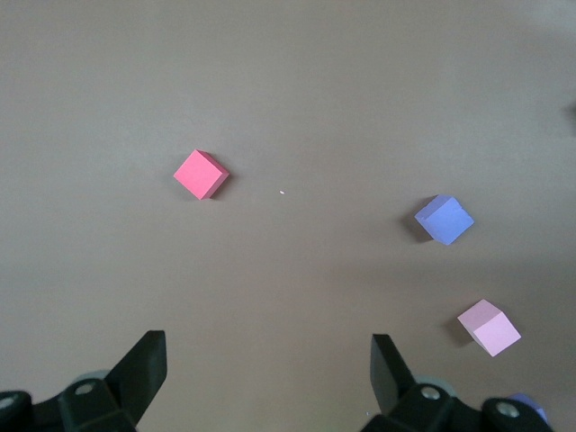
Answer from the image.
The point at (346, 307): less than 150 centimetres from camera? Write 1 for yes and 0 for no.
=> 1
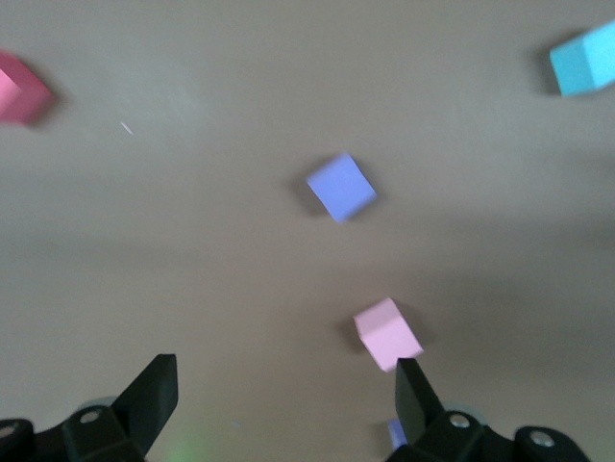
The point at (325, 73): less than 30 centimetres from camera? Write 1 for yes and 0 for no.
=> 0
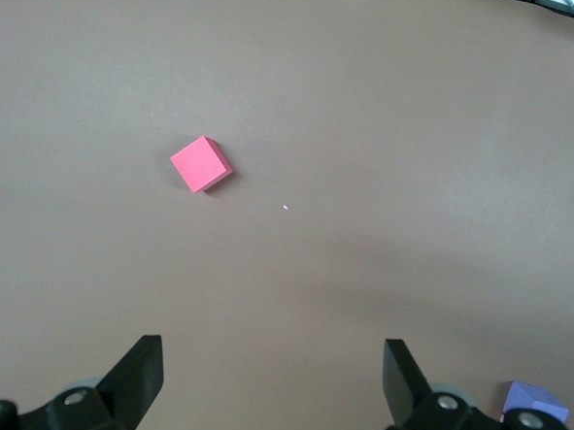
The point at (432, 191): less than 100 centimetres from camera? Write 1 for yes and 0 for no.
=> 1
